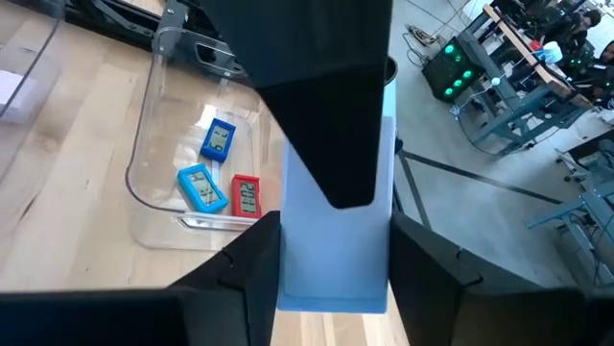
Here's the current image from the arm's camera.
Of the surface at x=588, y=39 and the surface at x=365, y=196, is the latter farther from the camera? (Y/N) -> N
Please tell me whether the surface at x=455, y=28 or the surface at x=407, y=299 is farther from the camera. -> Of the surface at x=455, y=28 and the surface at x=407, y=299, the more distant from the viewpoint is the surface at x=455, y=28.
the depth at the block @ x=330, y=251? -> The block @ x=330, y=251 is at a depth of 0.096m.
So how far away from us is the surface at x=197, y=221 in this picture? -> In camera coordinates, the surface at x=197, y=221 has a depth of 0.370m.
Give me the range from the camera to the surface at x=606, y=239. -> The distance from the camera to the surface at x=606, y=239 is 2.394m.
I'd like the distance from the camera to the surface at x=148, y=52. -> The range from the camera to the surface at x=148, y=52 is 0.483m.
